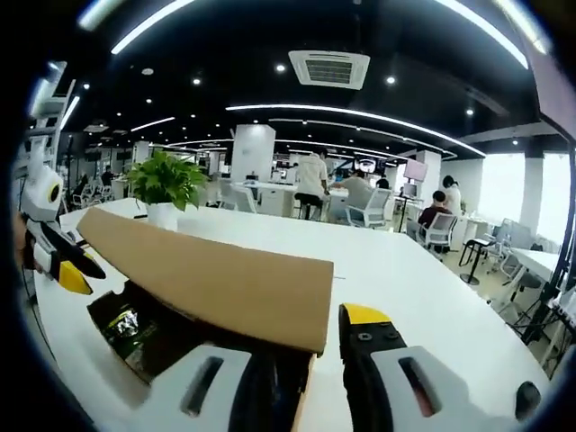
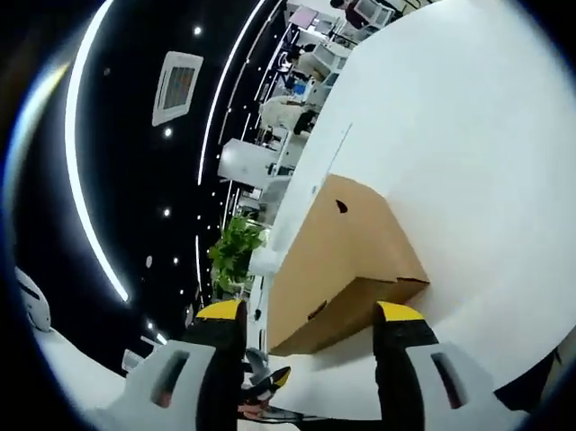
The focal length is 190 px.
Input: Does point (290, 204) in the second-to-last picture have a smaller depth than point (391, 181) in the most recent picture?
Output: No
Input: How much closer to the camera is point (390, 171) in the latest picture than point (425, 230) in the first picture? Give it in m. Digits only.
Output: 2.18
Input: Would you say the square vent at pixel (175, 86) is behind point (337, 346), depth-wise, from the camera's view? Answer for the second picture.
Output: Yes
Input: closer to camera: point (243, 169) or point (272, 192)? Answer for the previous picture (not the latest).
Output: point (272, 192)
